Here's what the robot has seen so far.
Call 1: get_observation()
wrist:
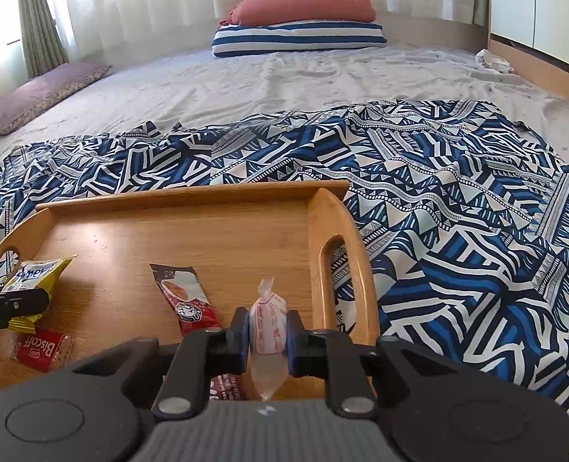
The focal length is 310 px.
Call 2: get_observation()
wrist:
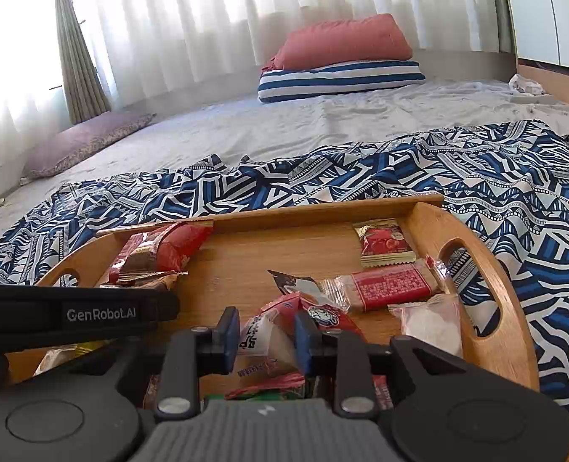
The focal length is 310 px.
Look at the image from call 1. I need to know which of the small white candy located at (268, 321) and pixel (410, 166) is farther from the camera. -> pixel (410, 166)
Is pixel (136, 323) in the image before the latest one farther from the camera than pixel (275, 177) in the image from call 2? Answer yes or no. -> no
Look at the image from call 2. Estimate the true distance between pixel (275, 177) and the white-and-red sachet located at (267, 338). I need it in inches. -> 11.8 inches
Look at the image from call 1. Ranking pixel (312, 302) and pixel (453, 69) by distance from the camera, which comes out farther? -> pixel (453, 69)
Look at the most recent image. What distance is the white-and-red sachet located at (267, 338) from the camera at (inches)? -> 5.6 inches
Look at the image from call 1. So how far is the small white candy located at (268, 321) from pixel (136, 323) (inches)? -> 5.1 inches
